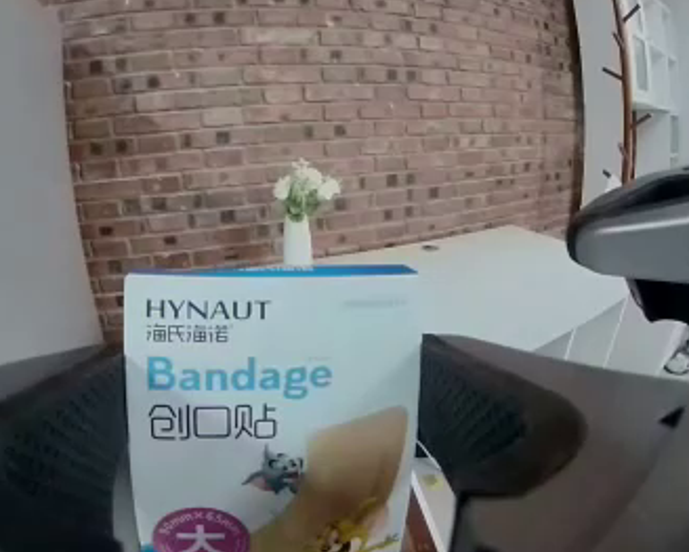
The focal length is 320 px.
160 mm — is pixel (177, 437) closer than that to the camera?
yes

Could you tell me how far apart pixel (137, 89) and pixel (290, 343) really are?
A straight line from pixel (137, 89) to pixel (290, 343) would be 921 mm long.

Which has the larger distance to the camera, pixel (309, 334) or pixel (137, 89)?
Depth comparison of pixel (309, 334) and pixel (137, 89): the farther is pixel (137, 89).

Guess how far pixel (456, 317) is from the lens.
Judging by eye, pixel (456, 317) is 732 mm from the camera.

